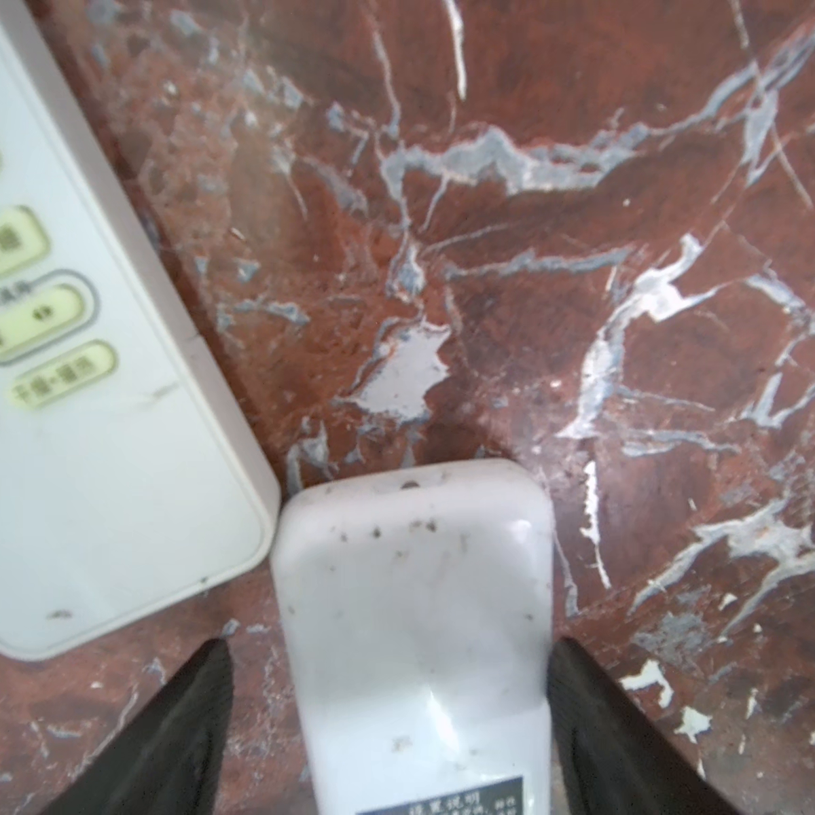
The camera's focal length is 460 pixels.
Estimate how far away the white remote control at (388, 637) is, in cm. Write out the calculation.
True size ≈ 5.1 cm
Edge pixels: (284, 637), (552, 637)
Size in the image = 552 - 284 = 268 px
Distance from the camera = focal length * true size / size in the image = 460 * 5.1 / 268 = 8.8 cm
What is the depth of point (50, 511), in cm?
7.4
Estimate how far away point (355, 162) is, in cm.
7.7
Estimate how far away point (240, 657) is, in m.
0.105
